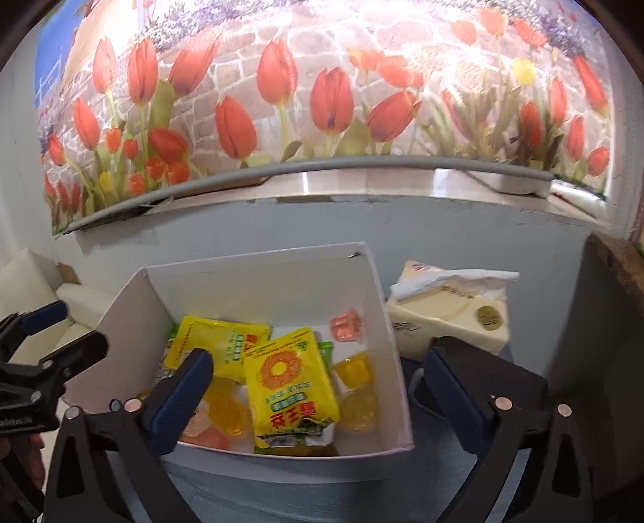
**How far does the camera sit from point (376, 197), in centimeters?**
~36.3 centimeters

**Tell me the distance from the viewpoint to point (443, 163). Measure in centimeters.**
~32.0 centimeters

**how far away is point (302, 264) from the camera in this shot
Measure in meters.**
~0.272 meters

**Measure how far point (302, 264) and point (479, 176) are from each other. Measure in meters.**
~0.394 meters

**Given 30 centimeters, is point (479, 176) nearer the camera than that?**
No

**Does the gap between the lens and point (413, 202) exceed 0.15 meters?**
Yes

